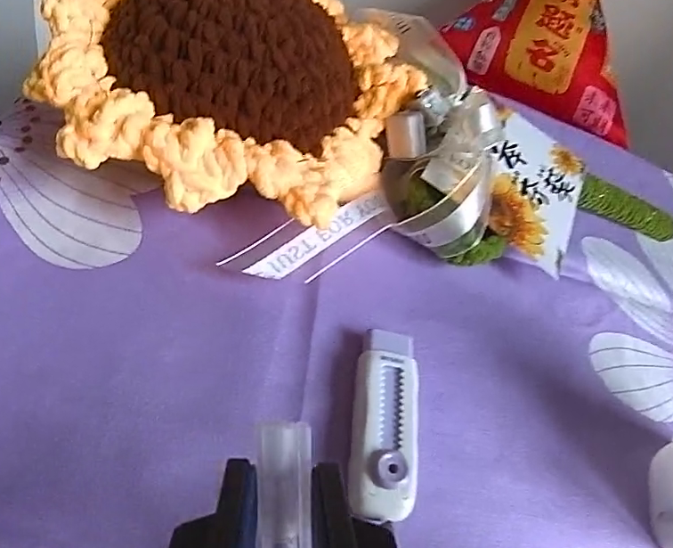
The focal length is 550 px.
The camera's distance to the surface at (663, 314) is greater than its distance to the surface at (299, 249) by 78 millimetres.
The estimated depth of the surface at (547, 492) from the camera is 219 millimetres.
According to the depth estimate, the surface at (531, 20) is 434 millimetres from the camera.
